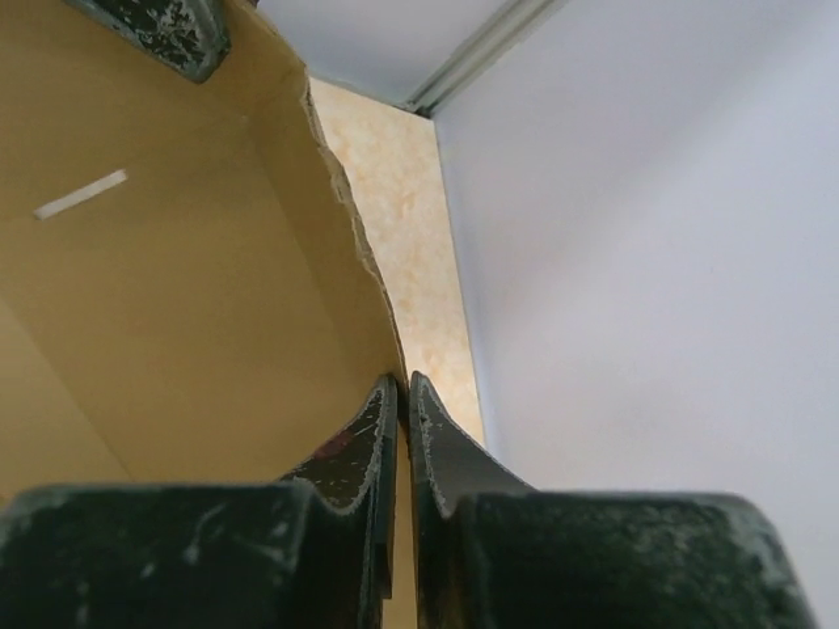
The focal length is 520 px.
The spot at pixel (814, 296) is 332 millimeters above the floor.
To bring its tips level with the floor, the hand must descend 312 millimeters.
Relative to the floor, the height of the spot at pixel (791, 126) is 350 millimeters.
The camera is 432 millimeters above the floor.
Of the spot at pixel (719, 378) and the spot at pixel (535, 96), the spot at pixel (535, 96) is lower.
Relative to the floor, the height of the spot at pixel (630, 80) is 247 millimeters.
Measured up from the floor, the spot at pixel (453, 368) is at 0 millimeters.
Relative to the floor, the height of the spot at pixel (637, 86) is 251 millimeters.
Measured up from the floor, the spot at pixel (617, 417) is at 157 millimeters.
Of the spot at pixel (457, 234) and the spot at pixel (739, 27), the spot at pixel (457, 234) is lower.
